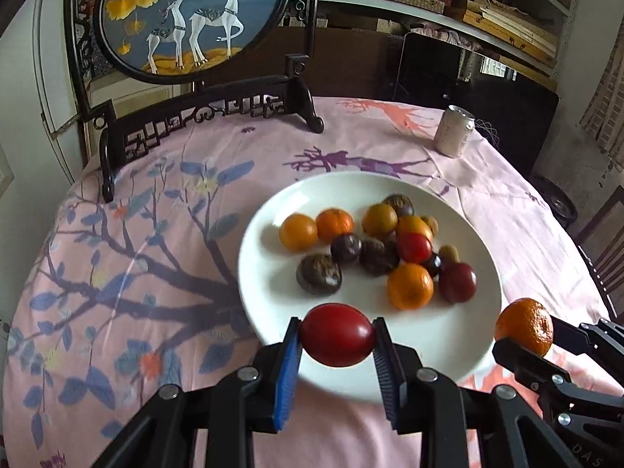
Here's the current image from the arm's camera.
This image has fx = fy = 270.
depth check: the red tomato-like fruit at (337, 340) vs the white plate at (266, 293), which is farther the white plate
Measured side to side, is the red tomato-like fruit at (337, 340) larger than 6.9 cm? no
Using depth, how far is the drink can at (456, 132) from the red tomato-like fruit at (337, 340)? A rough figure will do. around 45 cm
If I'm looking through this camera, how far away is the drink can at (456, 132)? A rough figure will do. around 41 cm
